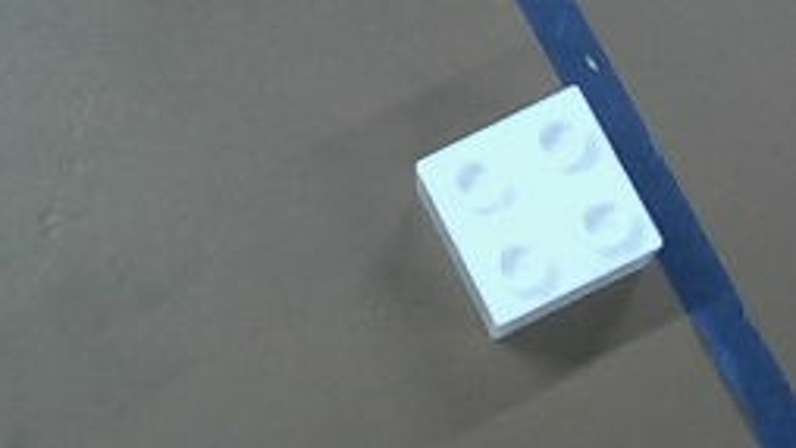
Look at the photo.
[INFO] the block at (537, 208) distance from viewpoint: 24.8 cm
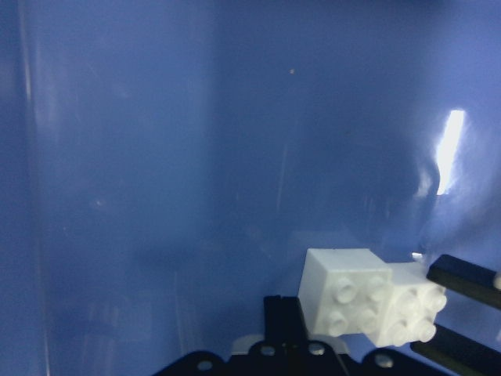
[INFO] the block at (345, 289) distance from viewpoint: 15.0 cm
